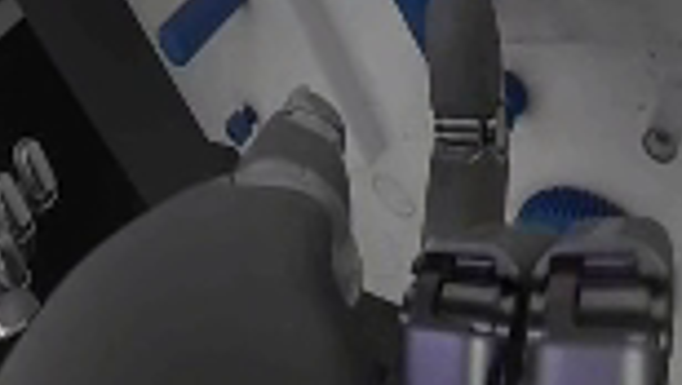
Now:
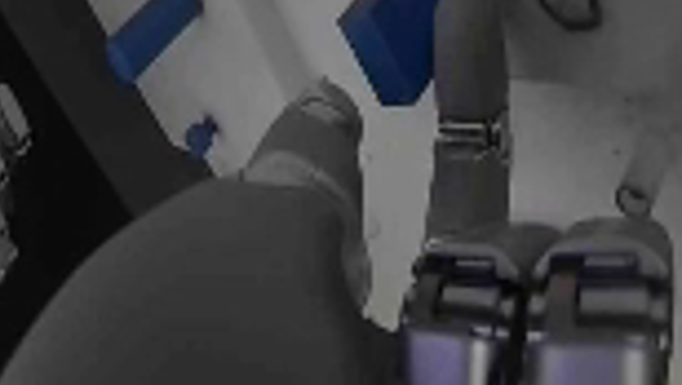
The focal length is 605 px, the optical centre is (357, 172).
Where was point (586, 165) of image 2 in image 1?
[613, 118]
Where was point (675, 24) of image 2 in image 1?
out of view
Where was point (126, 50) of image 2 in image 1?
[167, 45]
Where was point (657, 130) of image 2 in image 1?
[678, 79]
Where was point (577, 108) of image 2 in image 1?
[604, 64]
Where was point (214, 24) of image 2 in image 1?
[258, 11]
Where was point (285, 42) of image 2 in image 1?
[325, 24]
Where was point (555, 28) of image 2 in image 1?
out of view
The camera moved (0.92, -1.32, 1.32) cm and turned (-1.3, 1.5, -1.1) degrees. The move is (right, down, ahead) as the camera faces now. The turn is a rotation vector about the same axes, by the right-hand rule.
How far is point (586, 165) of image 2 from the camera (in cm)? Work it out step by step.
Same point in image 1: (613, 118)
Lens distortion: too large to triangulate
Depth by eye ≈ 15.9 cm
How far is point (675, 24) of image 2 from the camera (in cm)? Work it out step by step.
Same point in image 1: out of view, so can't triangulate
Depth by eye ≈ 10.8 cm
